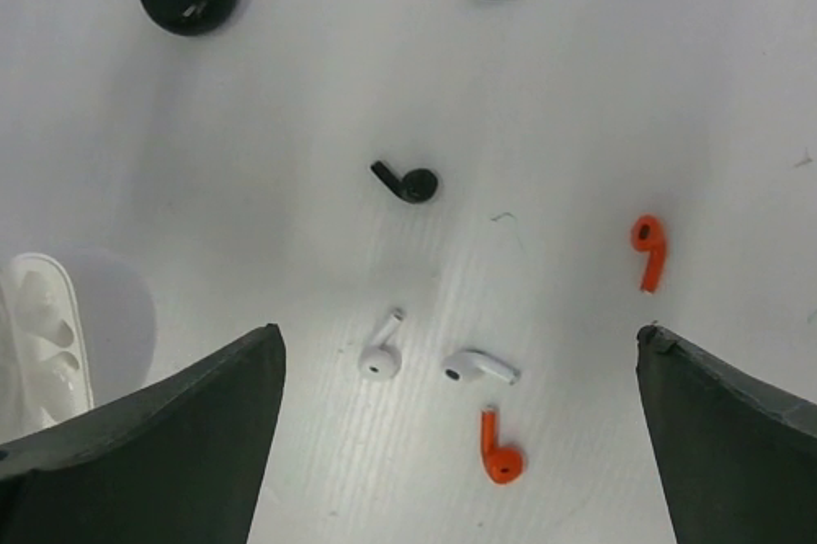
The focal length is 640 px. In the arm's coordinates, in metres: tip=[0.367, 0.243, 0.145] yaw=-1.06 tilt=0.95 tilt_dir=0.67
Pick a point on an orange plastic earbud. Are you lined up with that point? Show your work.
Orange plastic earbud: pixel (500, 453)
Where the gripper would land if lowered vertically: (528, 316)
Offset right in the image: about -0.011 m
Offset up in the image: about -0.059 m
Image right, in the arm's axes = (cos(yaw), sin(yaw)) = (cos(-1.06), sin(-1.06)) = (0.489, -0.872)
Image up, in the arm's axes = (-sin(yaw), cos(yaw)) = (0.872, 0.489)
Move = offset right * image right + offset up * image up = -0.011 * (0.489, -0.872) + (-0.059) * (0.872, 0.489) = (-0.057, -0.019) m
Target = tip + move = (0.367, 0.243) + (-0.057, -0.019) = (0.310, 0.224) m
Length of the move = sqrt((-0.057)^2 + (-0.019)^2) = 0.060 m
Lined up (within 0.02 m)? 0.060 >= 0.02, so no
